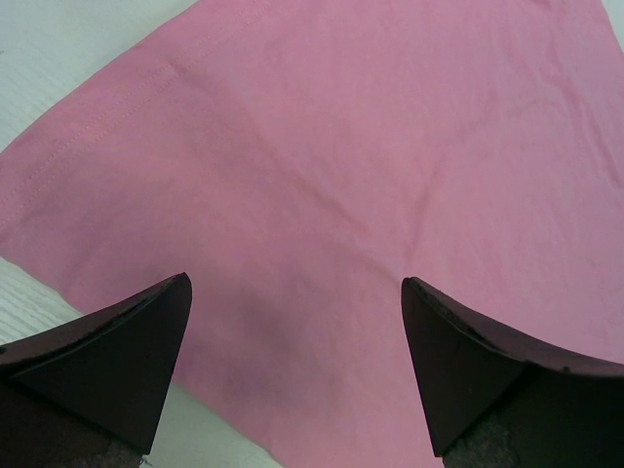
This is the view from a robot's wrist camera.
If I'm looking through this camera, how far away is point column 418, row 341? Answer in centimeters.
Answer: I'd estimate 12.6 centimeters.
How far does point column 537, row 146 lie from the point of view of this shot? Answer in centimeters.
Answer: Its depth is about 31.1 centimeters.
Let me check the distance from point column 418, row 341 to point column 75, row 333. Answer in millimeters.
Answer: Roughly 99 millimeters in a straight line.
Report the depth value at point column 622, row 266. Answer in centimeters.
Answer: 36.3 centimeters or so.
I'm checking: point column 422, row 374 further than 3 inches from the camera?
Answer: yes
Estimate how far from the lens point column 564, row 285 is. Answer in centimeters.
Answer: Close to 32.5 centimeters.
